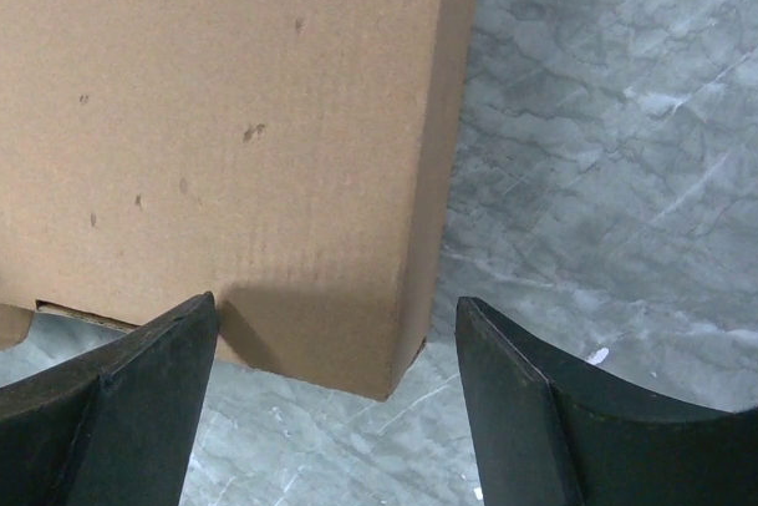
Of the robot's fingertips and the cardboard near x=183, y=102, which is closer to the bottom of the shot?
The robot's fingertips are nearer the bottom of the shot than the cardboard near x=183, y=102.
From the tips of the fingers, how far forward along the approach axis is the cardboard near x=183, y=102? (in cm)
Close to 4.4 cm.
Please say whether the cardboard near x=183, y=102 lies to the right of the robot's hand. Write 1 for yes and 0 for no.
0
